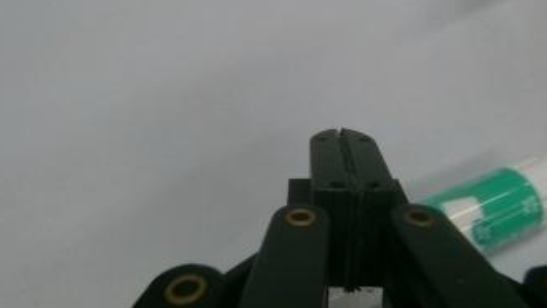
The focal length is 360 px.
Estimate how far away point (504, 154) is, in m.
0.16
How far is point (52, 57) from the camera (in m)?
0.18
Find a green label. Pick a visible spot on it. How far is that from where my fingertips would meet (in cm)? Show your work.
Where the fingertips would meet: at (332, 163), depth ≈ 11.4 cm
Green label: at (493, 207), depth ≈ 13.4 cm
Forward = object depth - fingertip depth = 13.4 - 11.4 = 2.0 cm
Right of the fingertips ≈ 6.2 cm
Down from the fingertips ≈ 1.8 cm
Total distance = √(forward² + right² + down²) = √(2.0² + 6.2² + 1.8²) = 6.8 cm
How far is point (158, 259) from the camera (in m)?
0.14
